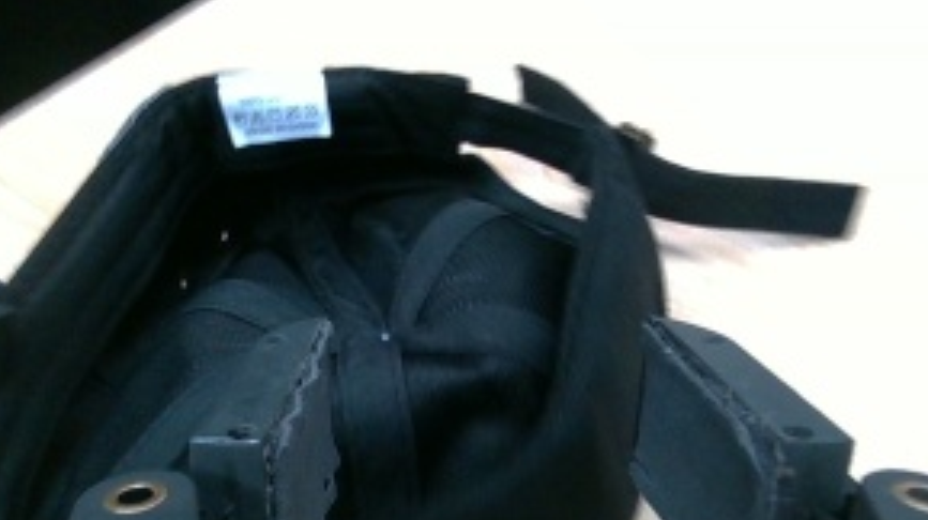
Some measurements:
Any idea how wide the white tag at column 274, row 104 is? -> Maybe 2.0 centimeters.
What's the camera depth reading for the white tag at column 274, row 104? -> The camera is 20.1 centimeters from the white tag at column 274, row 104.
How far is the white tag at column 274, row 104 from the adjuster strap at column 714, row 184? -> They're about 13.4 centimeters apart.
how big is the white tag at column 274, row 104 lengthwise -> 3.0 centimeters, roughly.
